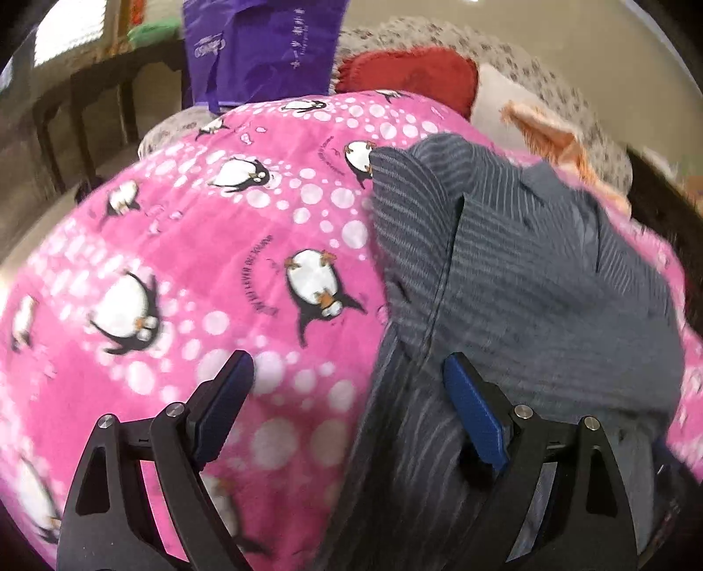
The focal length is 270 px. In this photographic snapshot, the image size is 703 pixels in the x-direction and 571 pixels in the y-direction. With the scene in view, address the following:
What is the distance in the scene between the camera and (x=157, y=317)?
0.12m

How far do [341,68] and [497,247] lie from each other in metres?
0.80

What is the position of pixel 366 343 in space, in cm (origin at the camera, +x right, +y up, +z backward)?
(0.9, -2.9, -13.8)

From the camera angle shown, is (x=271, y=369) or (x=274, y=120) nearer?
(x=271, y=369)

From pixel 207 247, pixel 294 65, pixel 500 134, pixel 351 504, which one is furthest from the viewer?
pixel 500 134

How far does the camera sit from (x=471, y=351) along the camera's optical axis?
12.1cm

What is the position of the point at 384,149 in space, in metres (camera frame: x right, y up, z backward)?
(0.023, 0.086, -0.153)

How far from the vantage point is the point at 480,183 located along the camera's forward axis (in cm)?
20.9

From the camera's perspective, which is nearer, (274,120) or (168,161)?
(168,161)

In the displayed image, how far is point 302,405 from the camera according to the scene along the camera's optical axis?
0.372 feet

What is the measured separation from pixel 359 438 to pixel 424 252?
0.10 meters

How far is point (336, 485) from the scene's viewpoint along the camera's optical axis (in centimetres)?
9.4

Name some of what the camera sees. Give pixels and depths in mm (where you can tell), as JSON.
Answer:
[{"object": "blanket", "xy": [197, 272], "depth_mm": 138}, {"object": "jacket", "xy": [527, 286], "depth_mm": 133}, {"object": "purple bag", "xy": [263, 48]}, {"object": "dark wooden chair", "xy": [79, 112]}]

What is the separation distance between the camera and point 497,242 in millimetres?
145

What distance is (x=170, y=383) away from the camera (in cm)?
10.2

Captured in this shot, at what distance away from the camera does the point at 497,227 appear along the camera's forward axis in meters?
0.15

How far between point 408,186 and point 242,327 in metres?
0.12

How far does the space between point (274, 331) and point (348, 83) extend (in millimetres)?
768
